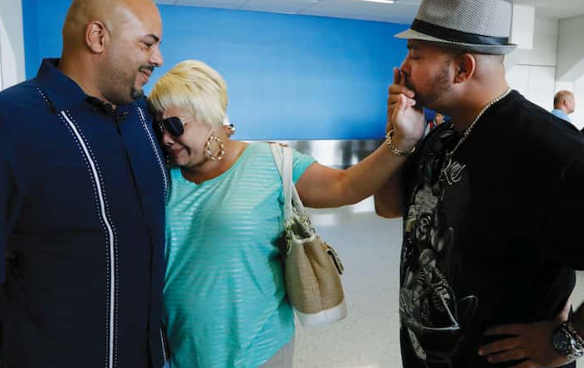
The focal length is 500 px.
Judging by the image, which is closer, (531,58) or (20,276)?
(20,276)

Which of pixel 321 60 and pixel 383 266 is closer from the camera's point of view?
pixel 383 266

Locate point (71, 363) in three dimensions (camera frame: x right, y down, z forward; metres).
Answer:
(-0.53, 0.43, 1.21)

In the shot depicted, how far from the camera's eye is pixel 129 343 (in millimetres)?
1268

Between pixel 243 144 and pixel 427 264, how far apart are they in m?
0.68

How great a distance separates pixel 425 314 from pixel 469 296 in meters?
0.15

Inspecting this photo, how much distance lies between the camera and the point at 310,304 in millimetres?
1444

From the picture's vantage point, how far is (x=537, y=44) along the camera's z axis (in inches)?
383

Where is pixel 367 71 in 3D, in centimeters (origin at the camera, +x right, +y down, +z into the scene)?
(157, -234, 1045)

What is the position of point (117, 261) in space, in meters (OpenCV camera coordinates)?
(-0.42, 0.19, 1.22)

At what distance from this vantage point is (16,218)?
3.64 ft

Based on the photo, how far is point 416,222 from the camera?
1362 millimetres

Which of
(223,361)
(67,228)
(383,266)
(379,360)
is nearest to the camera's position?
(67,228)

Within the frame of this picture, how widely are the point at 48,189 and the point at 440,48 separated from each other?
100 centimetres

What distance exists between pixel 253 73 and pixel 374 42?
9.02 feet

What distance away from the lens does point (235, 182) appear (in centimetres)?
144

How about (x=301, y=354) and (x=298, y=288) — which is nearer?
(x=298, y=288)

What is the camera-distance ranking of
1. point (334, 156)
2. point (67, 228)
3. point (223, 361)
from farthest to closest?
point (334, 156) > point (223, 361) > point (67, 228)

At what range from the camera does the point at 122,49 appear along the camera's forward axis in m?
1.29

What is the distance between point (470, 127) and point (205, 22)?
8715mm

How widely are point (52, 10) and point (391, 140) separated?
8.81 meters

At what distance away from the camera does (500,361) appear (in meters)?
1.16

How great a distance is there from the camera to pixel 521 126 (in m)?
1.13
